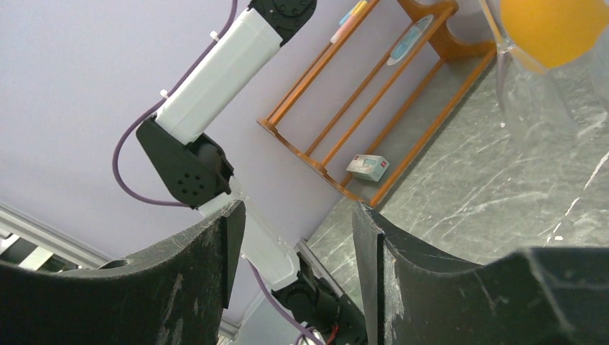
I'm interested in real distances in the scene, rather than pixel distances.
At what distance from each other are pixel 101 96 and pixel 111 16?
164 mm

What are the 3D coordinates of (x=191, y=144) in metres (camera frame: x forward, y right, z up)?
(0.409, -0.156, 0.035)

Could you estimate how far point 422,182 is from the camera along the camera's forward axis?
25.34 inches

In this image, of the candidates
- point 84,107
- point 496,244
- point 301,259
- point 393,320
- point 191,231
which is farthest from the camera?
point 84,107

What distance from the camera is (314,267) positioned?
2.428 ft

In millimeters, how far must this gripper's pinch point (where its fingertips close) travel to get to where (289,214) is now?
699

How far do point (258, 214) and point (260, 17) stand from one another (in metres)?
0.275

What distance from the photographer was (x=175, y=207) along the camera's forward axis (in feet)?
2.407

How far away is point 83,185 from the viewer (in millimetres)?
664

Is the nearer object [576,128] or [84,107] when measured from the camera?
[576,128]

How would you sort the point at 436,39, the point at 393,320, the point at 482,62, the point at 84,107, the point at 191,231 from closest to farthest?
1. the point at 393,320
2. the point at 191,231
3. the point at 84,107
4. the point at 482,62
5. the point at 436,39

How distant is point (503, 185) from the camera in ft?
1.628

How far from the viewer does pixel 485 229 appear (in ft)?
1.544

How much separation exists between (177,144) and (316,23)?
0.532m

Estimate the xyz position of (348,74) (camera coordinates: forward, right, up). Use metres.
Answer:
(0.814, 0.101, 0.252)

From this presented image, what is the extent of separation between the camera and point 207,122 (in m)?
0.396

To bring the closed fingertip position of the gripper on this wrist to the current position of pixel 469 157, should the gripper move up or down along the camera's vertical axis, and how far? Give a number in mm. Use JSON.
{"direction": "up", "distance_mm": 45}

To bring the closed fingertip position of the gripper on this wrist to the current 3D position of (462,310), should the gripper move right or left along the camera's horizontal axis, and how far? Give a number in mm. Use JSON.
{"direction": "right", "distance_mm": 31}

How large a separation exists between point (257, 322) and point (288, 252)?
38.1 cm

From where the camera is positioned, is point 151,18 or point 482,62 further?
point 482,62

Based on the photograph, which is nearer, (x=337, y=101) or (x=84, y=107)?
(x=84, y=107)

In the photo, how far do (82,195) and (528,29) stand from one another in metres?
0.825

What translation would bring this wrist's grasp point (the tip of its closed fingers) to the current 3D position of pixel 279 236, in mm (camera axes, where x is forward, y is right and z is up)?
(354, -44, -87)

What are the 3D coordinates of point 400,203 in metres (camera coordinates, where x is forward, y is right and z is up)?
(0.656, 0.190, -0.067)

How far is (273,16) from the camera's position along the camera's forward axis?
0.342 metres

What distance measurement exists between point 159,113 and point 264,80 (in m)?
0.408

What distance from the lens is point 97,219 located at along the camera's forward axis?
684 millimetres
